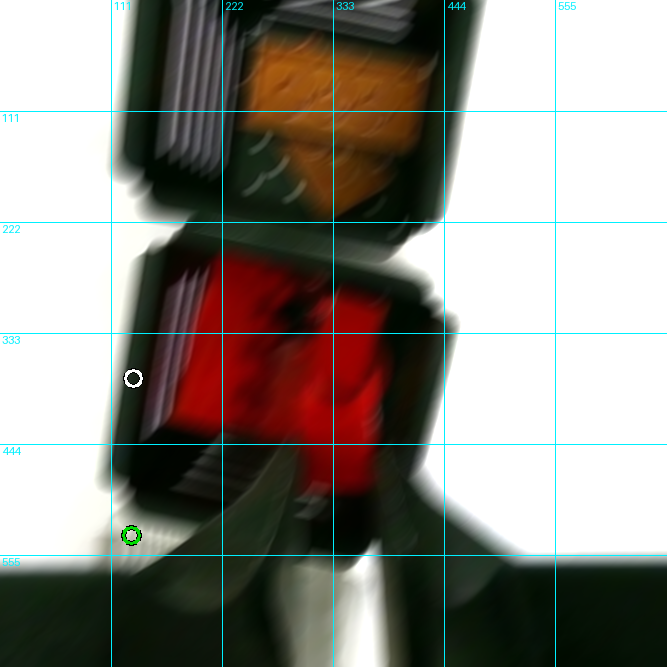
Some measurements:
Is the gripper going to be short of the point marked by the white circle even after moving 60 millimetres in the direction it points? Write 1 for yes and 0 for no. 0
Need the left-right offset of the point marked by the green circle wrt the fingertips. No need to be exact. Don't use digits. sixty-two millimetres left
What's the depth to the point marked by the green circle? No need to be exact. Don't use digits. one hundred eighty-five millimetres
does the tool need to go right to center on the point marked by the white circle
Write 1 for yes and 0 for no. 0
